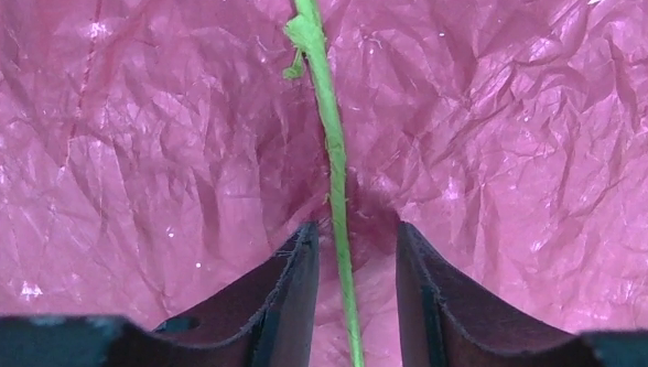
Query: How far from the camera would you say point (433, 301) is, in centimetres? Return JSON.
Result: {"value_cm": 9}
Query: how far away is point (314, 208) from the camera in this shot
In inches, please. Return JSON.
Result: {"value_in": 6}
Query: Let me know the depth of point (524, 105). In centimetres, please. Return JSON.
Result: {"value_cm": 14}
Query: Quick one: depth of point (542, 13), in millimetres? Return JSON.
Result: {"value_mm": 133}
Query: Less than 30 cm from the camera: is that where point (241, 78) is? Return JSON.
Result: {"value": true}
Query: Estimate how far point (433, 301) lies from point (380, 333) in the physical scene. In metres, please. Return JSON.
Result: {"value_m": 0.08}
